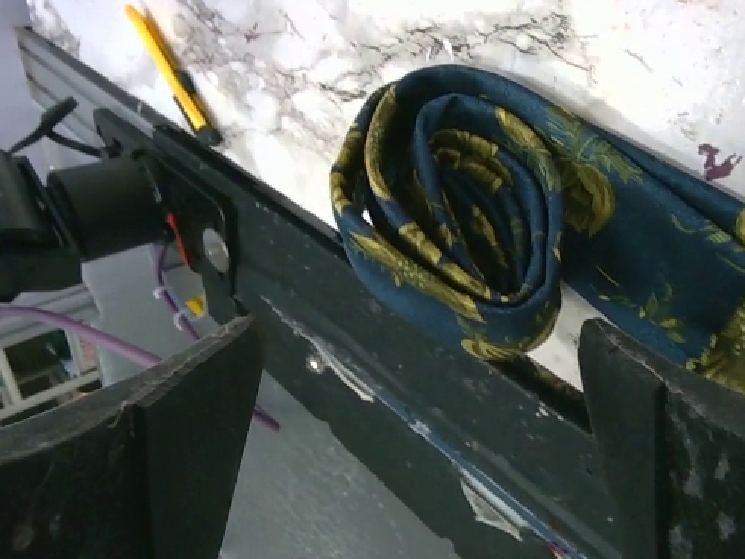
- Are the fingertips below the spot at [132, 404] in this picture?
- Nope
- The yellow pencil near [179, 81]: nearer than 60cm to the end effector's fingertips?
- Yep
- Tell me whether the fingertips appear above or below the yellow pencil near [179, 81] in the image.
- Below
